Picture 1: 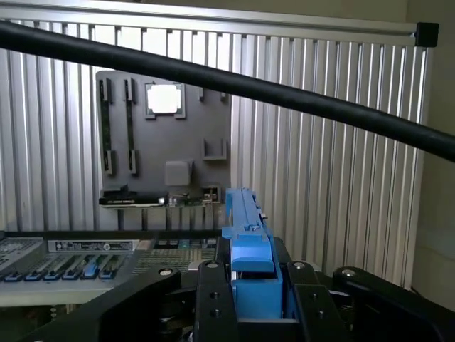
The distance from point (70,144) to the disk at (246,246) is 425 millimetres.
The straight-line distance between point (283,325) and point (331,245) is 466 millimetres.
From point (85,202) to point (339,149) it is 436 millimetres.
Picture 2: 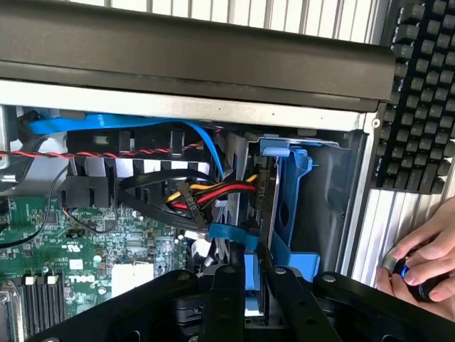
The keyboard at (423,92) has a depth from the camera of 302 millimetres.
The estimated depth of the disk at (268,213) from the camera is 178 millimetres.
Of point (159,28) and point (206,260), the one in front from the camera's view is point (159,28).
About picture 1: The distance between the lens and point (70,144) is 443 millimetres.
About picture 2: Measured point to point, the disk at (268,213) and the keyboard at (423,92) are 252 millimetres apart.
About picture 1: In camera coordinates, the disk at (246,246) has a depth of 115 millimetres.
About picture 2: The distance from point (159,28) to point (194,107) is 39 millimetres.
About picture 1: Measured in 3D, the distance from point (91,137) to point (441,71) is 1222 millimetres.
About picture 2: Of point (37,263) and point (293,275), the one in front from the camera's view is point (293,275).
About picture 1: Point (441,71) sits 1035 millimetres from the camera.
